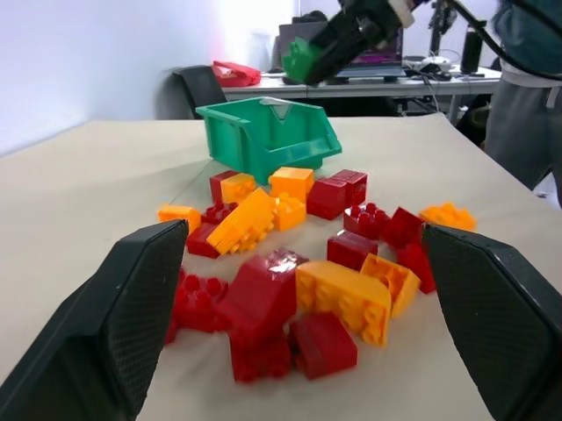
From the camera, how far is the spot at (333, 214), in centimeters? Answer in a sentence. The spot at (333, 214) lies at roughly 34.9 centimeters from the camera.
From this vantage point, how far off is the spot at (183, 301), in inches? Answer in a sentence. Seen from the camera, the spot at (183, 301) lies at a depth of 8.5 inches.
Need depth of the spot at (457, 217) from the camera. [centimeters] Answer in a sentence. The camera is separated from the spot at (457, 217) by 28.9 centimeters.
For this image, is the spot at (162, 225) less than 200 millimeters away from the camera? Yes
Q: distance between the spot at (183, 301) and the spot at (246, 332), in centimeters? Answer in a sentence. The distance separating the spot at (183, 301) and the spot at (246, 332) is roughly 5.5 centimeters.
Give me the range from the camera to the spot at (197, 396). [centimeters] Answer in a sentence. The estimated depth of the spot at (197, 396) from the camera is 18.4 centimeters.
